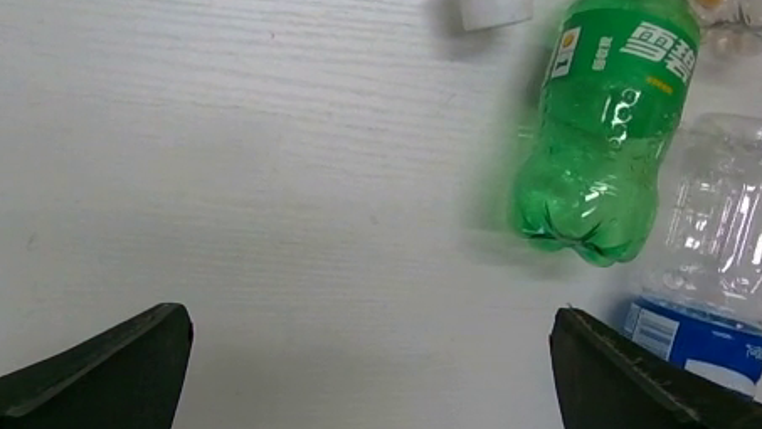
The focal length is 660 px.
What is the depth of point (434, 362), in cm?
32.6
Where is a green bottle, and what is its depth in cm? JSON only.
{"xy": [623, 64], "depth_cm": 26.4}
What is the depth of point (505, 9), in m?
0.267
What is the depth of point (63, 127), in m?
0.271
